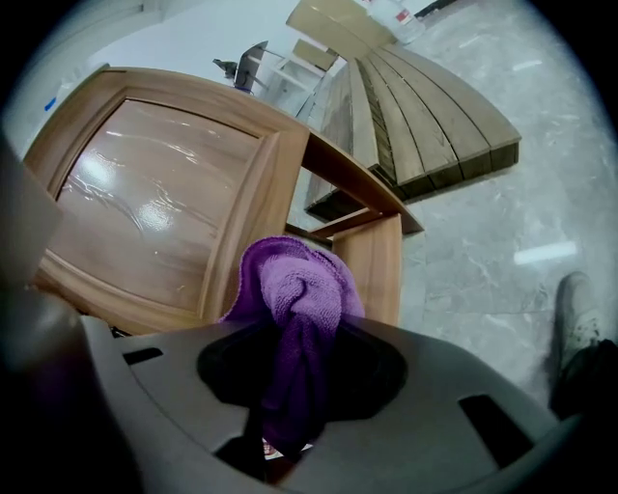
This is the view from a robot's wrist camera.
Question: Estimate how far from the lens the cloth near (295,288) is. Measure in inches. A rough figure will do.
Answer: 3 inches

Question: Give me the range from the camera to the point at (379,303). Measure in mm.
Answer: 277 millimeters

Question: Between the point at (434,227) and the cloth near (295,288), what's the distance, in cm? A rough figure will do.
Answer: 43 centimeters

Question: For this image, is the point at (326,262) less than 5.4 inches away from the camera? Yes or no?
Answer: yes

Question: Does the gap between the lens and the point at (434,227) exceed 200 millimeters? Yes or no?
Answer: yes

